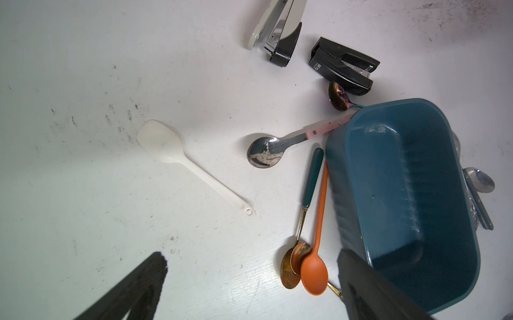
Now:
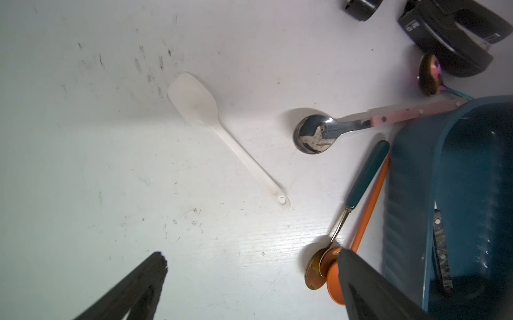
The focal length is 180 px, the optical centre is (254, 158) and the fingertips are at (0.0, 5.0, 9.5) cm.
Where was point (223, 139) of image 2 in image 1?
[190, 169]
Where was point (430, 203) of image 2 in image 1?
[354, 187]
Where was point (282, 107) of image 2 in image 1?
[237, 135]
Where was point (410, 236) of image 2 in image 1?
[351, 218]
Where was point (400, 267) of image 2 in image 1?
[356, 249]
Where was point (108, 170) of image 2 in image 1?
[82, 216]
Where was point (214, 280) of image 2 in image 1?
[198, 305]
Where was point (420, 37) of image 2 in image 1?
[325, 73]
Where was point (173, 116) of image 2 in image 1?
[143, 157]
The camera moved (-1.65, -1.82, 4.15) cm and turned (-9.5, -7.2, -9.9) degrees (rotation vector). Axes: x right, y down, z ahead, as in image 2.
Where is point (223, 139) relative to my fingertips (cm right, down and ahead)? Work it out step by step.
Same point in image 1: (190, 169)
Lens distortion: small
Corrected for the turn = (190, 169) rotated by (9.5, 7.2, 9.9) degrees = (216, 130)
Disparity in y = 130 − 139 = -9 px, too small to triangulate
Estimated depth ≈ 20.6 cm
Right of the camera ≈ -3.5 cm
Down from the camera ≈ -2.0 cm
Offset = (right, down, depth) − fingertips = (-3.5, -2.0, 20.6) − (0.0, 5.0, 9.5) = (-3.5, -7.0, 11.1) cm
Between the fingers? no
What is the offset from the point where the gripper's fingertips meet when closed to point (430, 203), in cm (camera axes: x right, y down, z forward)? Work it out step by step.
Same point in image 1: (354, 187)
Lens distortion: small
Corrected for the turn = (354, 187) rotated by (9.5, 7.2, 9.9) degrees = (379, 178)
Disparity in x = 379 − 430 = -51 px
Pixels from centre = 379 − 254 = 125 px
Depth = (focal length × move right − pixels from centre × move ahead) ÷ disparity = (180 × (-1.65) − 125 × 4.15) ÷ (-51) = (-297 − 518.75) ÷ (-51) = -815.75 ÷ (-51) = 16.0 cm
Right of the camera ≈ 15.8 cm
Down from the camera ≈ 3.8 cm
Offset = (right, down, depth) − fingertips = (15.8, 3.8, 16.0) − (0.0, 5.0, 9.5) = (15.8, -1.2, 6.5) cm
Between the fingers? no
